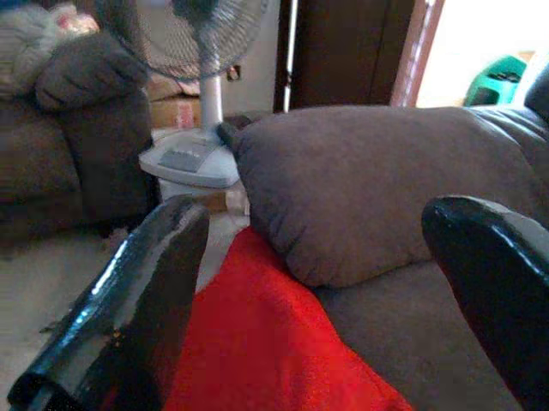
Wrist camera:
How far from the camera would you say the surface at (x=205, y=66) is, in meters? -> approximately 0.652 meters
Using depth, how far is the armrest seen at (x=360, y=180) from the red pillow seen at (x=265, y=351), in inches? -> approximately 8.3 inches
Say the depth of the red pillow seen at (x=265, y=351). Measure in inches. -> approximately 12.4 inches
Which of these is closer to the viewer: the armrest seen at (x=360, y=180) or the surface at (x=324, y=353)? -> the surface at (x=324, y=353)
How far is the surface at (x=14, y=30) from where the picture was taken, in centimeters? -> approximately 84.9 centimeters
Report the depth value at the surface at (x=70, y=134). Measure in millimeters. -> approximately 882 millimeters
